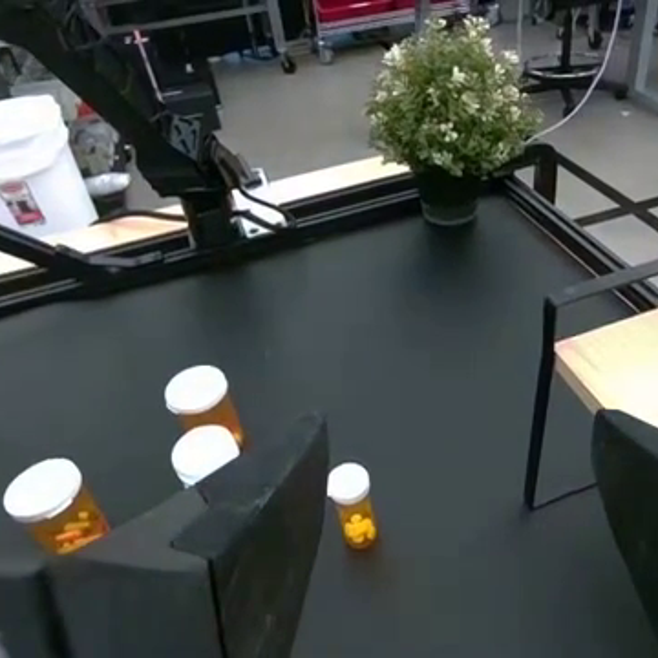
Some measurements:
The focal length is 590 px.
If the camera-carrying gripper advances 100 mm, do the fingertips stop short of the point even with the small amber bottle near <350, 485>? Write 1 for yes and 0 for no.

1

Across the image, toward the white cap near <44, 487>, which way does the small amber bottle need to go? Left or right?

Left

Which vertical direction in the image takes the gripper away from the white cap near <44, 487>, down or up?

Up

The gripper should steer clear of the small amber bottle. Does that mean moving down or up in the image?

Up

